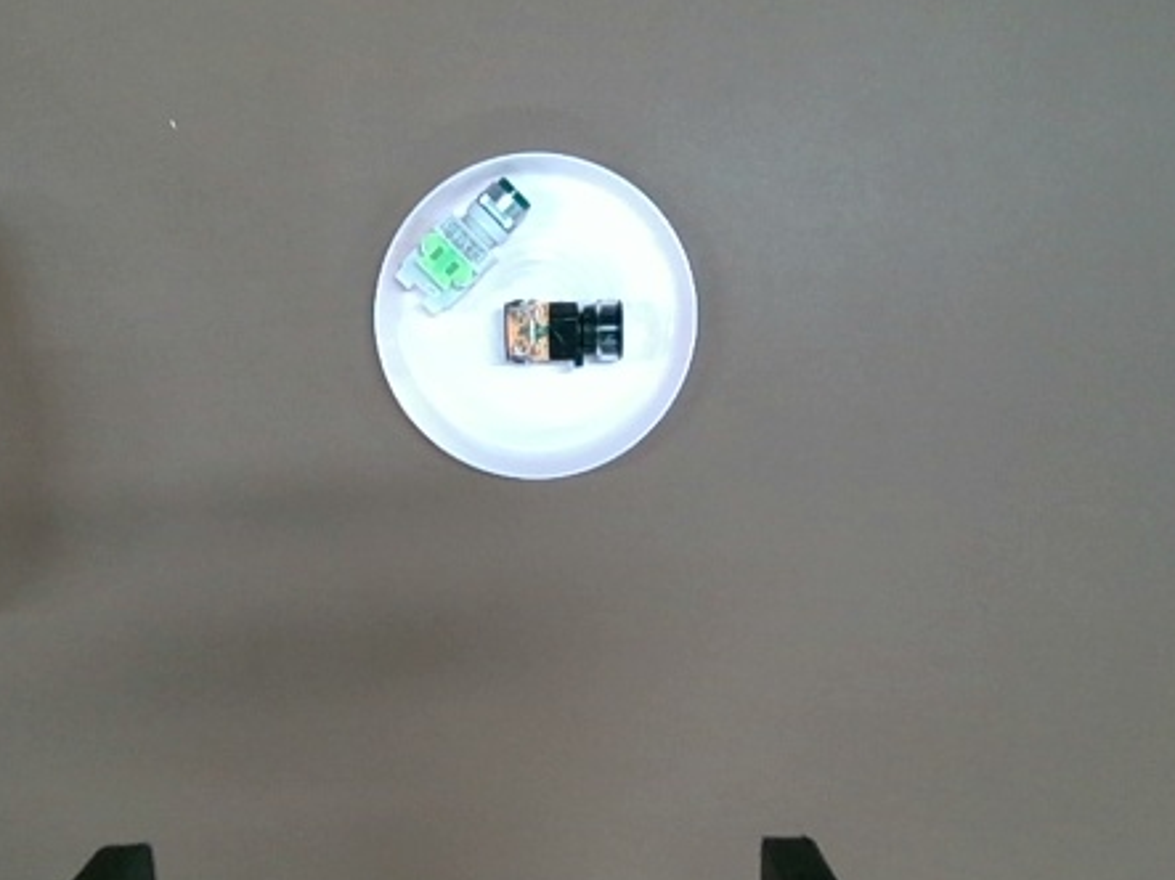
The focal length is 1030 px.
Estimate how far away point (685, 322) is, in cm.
59.1
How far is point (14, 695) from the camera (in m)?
0.657
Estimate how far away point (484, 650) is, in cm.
63.8
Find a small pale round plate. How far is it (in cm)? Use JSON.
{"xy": [592, 242], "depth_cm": 59.5}
